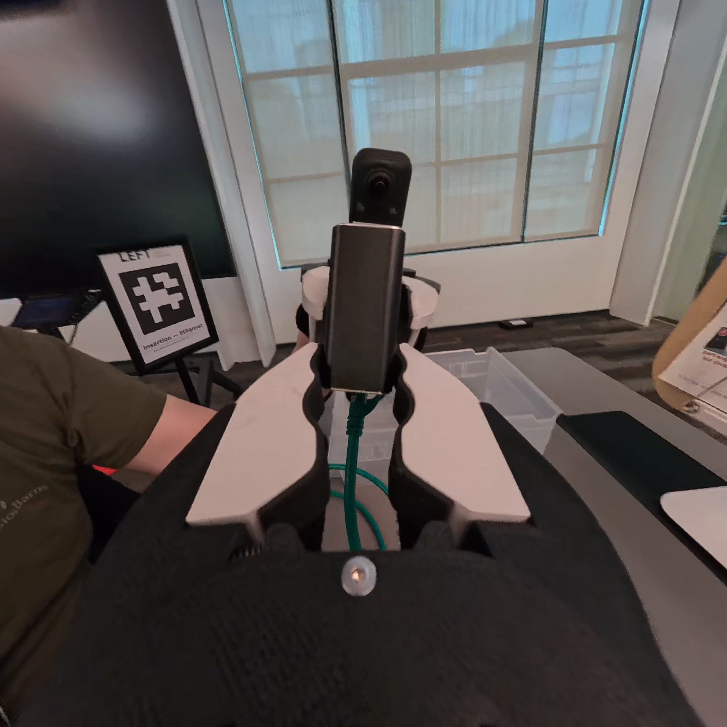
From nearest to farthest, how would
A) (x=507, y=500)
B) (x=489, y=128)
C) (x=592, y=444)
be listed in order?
(x=507, y=500), (x=592, y=444), (x=489, y=128)

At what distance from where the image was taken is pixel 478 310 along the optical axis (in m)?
2.996

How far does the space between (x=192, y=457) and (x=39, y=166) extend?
1.776 m

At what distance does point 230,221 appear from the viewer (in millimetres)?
2295

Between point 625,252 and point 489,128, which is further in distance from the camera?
point 625,252

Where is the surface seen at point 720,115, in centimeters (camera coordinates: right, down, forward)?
(260.3, -180.8, 222.5)

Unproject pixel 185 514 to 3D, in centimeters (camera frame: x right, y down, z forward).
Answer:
(-3.7, 3.1, 6.3)

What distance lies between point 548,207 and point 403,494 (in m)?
3.431

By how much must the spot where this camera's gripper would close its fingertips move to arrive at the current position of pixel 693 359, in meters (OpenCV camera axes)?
(0.332, 0.003, 0.160)

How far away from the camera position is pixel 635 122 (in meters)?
2.443

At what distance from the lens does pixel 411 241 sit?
2.789 meters

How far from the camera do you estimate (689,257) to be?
2.566 meters

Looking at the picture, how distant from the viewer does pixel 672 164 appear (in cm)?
232.6

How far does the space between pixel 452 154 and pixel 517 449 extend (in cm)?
310.8

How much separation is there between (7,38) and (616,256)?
3.990 meters

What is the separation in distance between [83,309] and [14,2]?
39.70 inches

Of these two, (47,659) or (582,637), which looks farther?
(47,659)

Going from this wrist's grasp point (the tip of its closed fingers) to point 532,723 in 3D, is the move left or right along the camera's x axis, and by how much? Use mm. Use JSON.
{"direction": "right", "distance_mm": 22}

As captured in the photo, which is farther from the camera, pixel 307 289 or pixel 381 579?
pixel 307 289

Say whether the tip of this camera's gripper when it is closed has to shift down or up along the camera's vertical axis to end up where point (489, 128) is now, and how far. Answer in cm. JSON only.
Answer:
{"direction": "up", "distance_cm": 190.5}

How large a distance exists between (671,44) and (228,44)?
10.594 feet

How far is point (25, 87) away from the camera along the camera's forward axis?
1058mm

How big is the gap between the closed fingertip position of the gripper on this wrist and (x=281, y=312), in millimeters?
2926

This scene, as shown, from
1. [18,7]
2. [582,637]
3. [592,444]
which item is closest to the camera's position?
[582,637]

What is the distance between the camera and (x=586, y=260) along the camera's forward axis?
2856 mm

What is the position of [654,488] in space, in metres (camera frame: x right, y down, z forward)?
(0.355, 0.152, 0.372)

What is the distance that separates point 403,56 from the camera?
7.469ft
